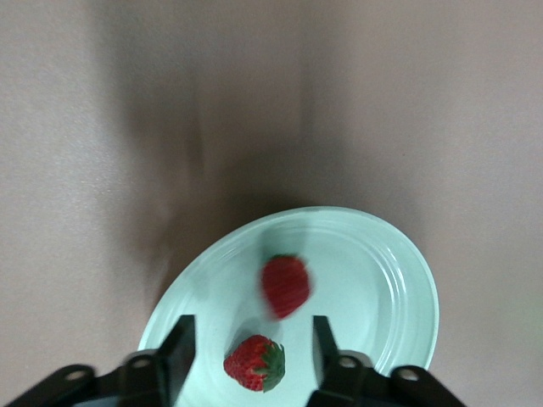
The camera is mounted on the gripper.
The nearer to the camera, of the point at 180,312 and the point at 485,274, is the point at 180,312.
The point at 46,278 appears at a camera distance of 173 mm.
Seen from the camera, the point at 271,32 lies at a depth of 176 mm.
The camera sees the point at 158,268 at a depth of 188 mm.
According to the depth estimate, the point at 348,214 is 185 mm from the camera.
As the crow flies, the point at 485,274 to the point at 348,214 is 161 mm.
